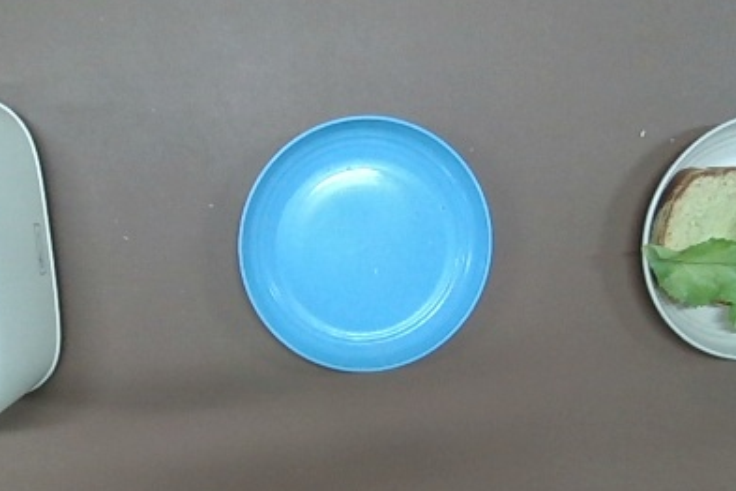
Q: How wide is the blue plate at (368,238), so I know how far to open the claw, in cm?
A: 19.9 centimeters.
